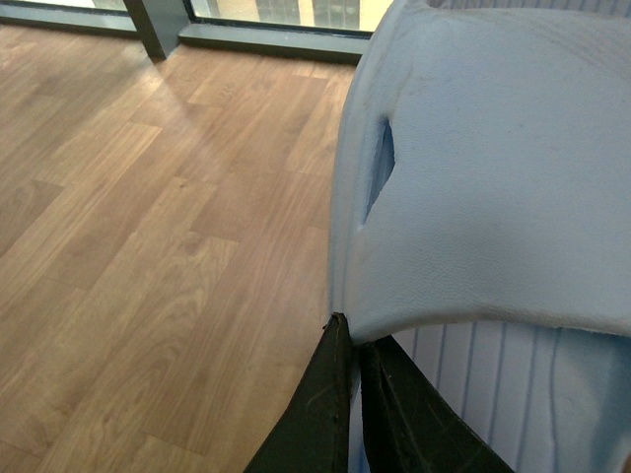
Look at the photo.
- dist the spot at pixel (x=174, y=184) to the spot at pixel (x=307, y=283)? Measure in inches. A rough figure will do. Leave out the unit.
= 16
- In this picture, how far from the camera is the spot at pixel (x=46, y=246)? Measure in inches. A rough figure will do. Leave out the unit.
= 32
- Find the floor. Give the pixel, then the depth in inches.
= (x=149, y=247), 31 inches
